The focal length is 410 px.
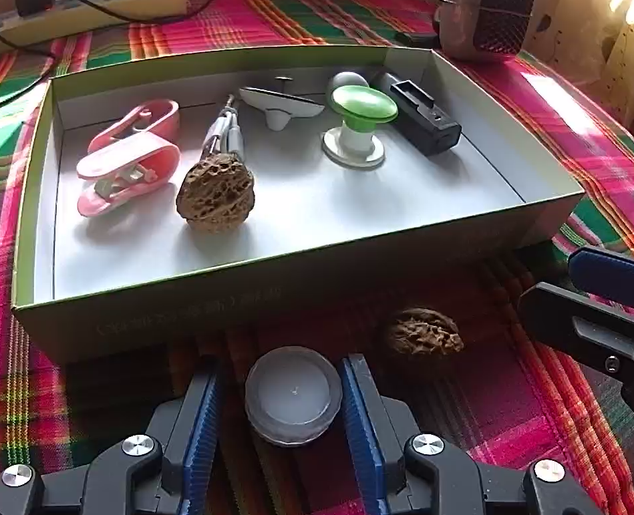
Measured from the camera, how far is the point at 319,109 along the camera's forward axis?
203 mm

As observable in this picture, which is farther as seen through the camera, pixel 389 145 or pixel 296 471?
pixel 389 145

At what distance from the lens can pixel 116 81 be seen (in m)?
0.185

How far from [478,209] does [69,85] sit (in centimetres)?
22.3

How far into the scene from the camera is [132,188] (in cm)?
16.0

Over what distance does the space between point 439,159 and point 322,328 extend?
0.132m

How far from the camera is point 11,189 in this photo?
163mm

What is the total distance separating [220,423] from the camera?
4.60 inches

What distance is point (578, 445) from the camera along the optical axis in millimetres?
127

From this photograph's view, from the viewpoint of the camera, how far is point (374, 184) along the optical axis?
199mm

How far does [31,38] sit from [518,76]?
0.487 metres

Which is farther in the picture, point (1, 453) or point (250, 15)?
point (250, 15)

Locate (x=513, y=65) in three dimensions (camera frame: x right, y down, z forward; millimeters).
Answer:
(228, -217, 395)

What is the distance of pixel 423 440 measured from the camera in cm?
8.1

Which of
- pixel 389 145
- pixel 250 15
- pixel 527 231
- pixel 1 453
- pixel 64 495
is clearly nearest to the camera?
pixel 64 495

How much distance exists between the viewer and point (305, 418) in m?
0.106

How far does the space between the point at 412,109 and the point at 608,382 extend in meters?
0.176

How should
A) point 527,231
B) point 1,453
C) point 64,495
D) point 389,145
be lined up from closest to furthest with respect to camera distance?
point 64,495
point 1,453
point 527,231
point 389,145

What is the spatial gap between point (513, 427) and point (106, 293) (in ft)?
0.466

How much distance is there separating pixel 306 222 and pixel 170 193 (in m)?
0.062

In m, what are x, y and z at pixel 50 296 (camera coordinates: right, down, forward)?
(-0.094, 0.014, 0.124)

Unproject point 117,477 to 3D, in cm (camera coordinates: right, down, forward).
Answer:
(-3.7, 4.2, 6.4)

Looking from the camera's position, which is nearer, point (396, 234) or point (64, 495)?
point (64, 495)
